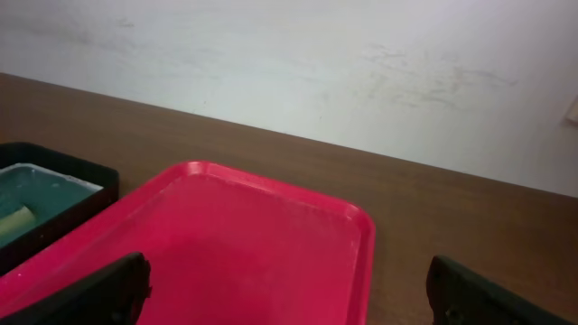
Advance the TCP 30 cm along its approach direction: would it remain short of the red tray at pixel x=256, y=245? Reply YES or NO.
NO.
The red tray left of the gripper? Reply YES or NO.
YES.
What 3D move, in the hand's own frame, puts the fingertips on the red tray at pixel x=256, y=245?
Left: 3.6 cm, down: 15.7 cm, forward: 19.6 cm.
